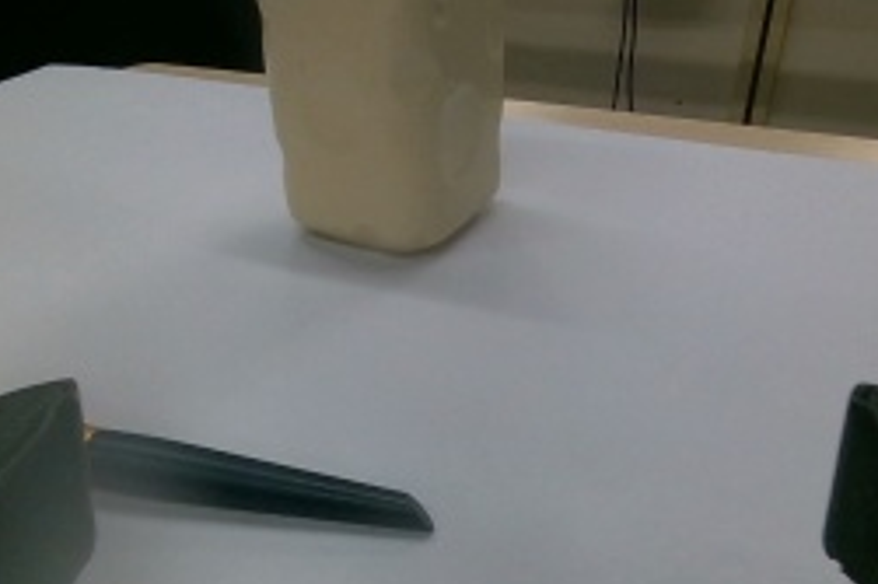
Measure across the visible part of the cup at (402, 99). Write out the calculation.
True span: about 9.6 cm
Edge pixels: (271, 99), (501, 99)
Span in the image = 501 - 271 = 230 px
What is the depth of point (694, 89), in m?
1.423
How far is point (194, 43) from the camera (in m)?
1.441
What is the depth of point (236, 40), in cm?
148.8
